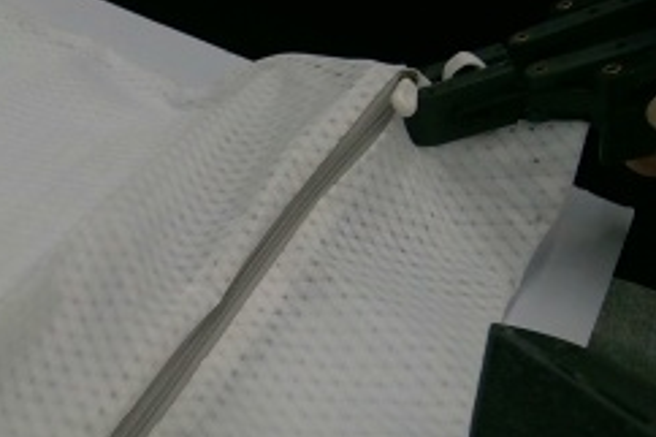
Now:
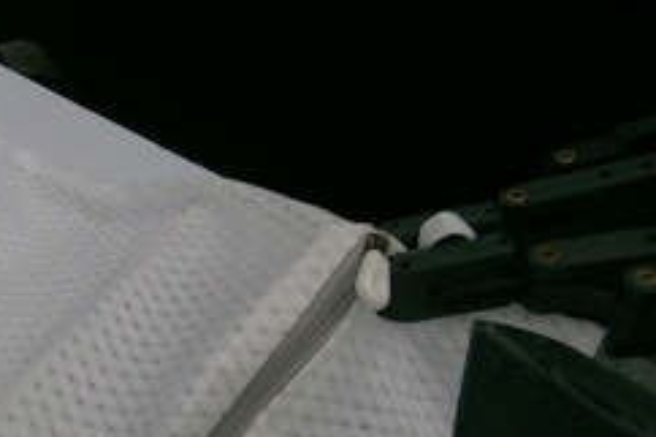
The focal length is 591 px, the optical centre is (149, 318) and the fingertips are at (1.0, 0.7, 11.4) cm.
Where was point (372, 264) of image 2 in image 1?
[404, 84]
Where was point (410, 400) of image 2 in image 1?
[438, 209]
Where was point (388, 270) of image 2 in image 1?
[417, 92]
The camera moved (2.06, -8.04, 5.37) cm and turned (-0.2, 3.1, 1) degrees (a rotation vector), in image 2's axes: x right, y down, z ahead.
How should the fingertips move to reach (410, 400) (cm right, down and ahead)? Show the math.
Same point in image 1: (438, 209)
Lens distortion: small
With the camera's turn undone = (438, 209) rotated by (0.2, -3.1, -1) degrees = (398, 205)
Disparity in y = 205 - 400 = -195 px
Pixels from centre = 205 - 318 = -113 px
Depth = (focal length * move down - pixels from centre * move ahead) / disparity = (591 * (-8.04) - (-113) * 5.37) / (-195) = (-4751.64 - (-606.81)) / (-195) = -4144.83 / (-195) = 21.3 cm
Right of the camera = (x - centre x) * depth / focal length = (410 - 149) * 21.3 / 591 = 9.4 cm
Down from the camera = (y - centre y) * depth / focal length = (400 - 318) * 21.3 / 591 = 3.0 cm
From the fingertips = (right, down, depth) - fingertips = (9.4, 3.0, 21.3) - (1.0, 0.7, 11.4) = (8.4, 2.3, 9.9) cm
Would the fingertips close on that exact spot? no
